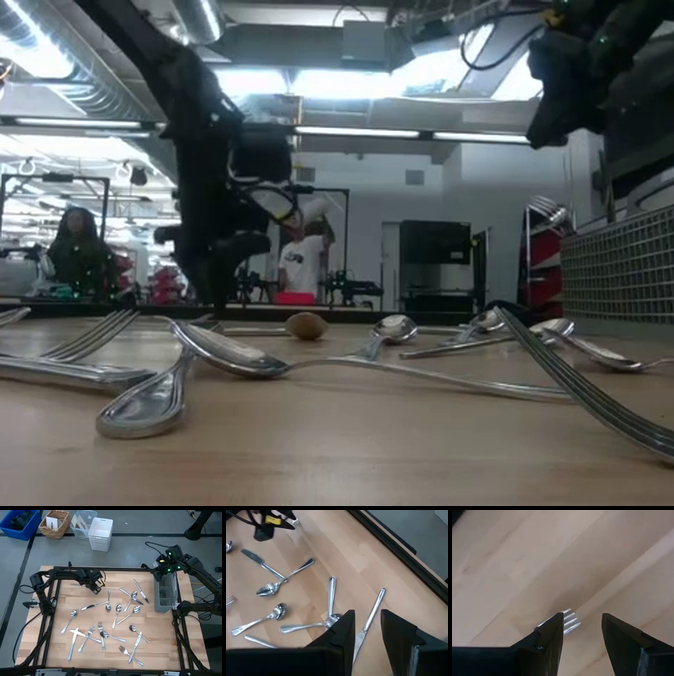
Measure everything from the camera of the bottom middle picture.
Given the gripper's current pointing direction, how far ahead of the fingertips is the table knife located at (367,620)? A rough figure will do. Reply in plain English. Depth-wise, along the approach, the table knife located at (367,620) lies in front of the fingers by 0.20 m.
